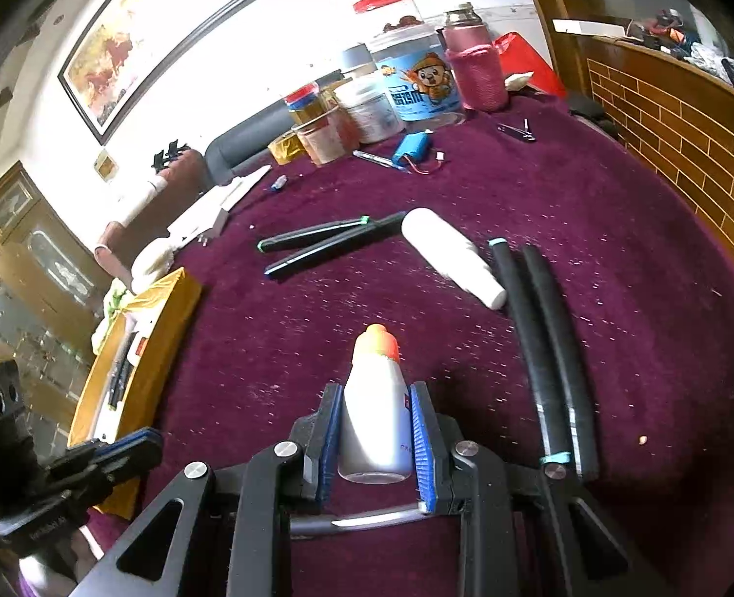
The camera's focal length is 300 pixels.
Point to a pink bottle, then give the depth in mm. -> (477, 70), 313 mm
How far away does the white tube @ (455, 257) sit from the point where this was shot? -> approx. 182 mm
Point to the yellow-rimmed box. -> (144, 364)
I want to know how far the orange cap @ (376, 343) is from the camera. -> approx. 129 mm
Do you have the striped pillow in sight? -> no
Give me the depth of the surface at (168, 168). -> approx. 1442 mm
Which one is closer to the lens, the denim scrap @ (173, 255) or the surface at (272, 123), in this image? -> no denim scrap in view
Estimate the distance between the camera and the surface at (344, 209). -> approx. 329 mm
